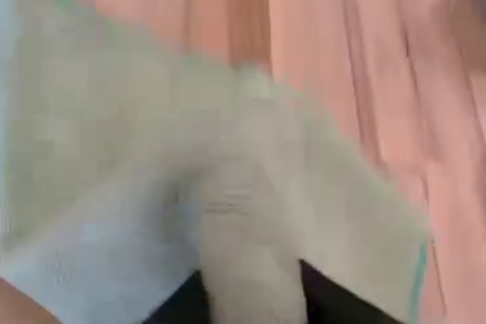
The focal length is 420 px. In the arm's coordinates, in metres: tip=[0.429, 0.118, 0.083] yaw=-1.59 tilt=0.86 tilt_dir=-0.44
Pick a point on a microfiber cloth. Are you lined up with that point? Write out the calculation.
Microfiber cloth: at (166, 169)
Spot straight below the gripper: (157, 322)
Offset right in the picture ≈ -0.005 m (measured in the arm's xy plane; from this camera angle, the point appears right of the landing spot)
Offset up in the picture ≈ 0.065 m
Picture right, in the arm's axes = (cos(yaw), sin(yaw)) = (cos(-1.59), sin(-1.59)) = (-0.019, -1.000)
Picture up, in the arm's axes = (-sin(yaw), cos(yaw)) = (1.000, -0.019)
Move = offset right × picture right + offset up × picture up = -0.005 × (-0.019, -1.000) + 0.065 × (1.000, -0.019) = (0.065, 0.004) m
Target = tip + move = (0.429, 0.118) + (0.065, 0.004) = (0.494, 0.122) m
Distance to move = √(0.065² + 0.004²) = 0.065 m
Lined up (within 0.02 m)? 0.065 ≥ 0.02, so no
